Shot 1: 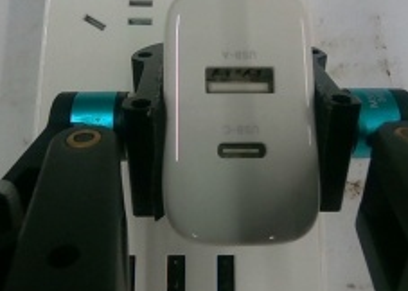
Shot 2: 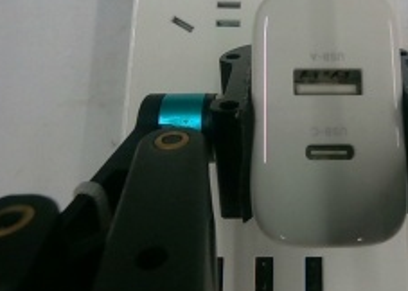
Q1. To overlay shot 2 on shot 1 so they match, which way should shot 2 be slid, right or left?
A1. left

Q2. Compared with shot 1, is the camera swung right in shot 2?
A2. no

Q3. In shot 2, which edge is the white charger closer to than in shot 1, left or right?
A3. right

